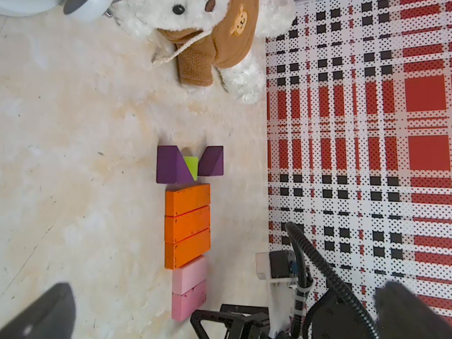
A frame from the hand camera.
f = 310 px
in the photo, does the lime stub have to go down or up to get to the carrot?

down

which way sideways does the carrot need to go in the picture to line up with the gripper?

right

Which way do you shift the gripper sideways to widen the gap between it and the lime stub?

right

